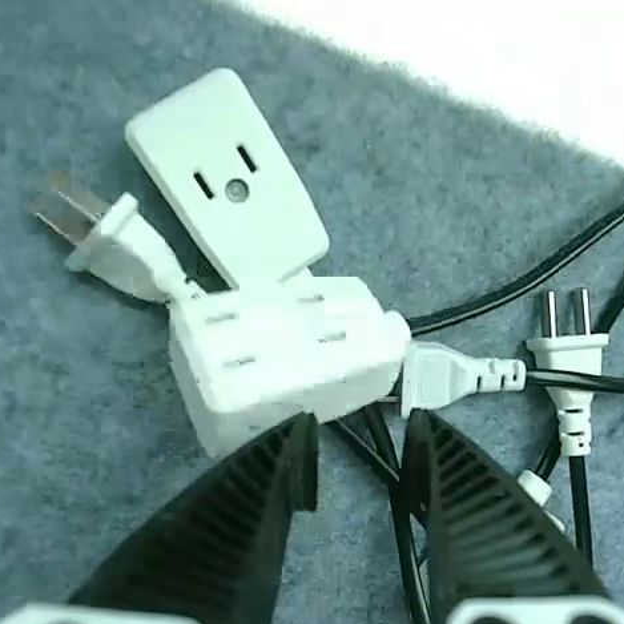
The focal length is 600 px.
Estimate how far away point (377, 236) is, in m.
0.183
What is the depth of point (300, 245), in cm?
16.1
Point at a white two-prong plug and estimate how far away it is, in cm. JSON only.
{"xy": [578, 353], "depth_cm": 20.2}
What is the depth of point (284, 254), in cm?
16.0
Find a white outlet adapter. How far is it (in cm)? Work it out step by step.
Pixel: (205, 145)
Endpoints: (174, 93), (287, 278)
Size in the image = √((287 - 174)² + (278 - 93)²) = 217 px
True size ≈ 5.3 cm
Distance from the camera = focal length · true size / size in the image = 600 · 5.3 / 217 = 14.7 cm
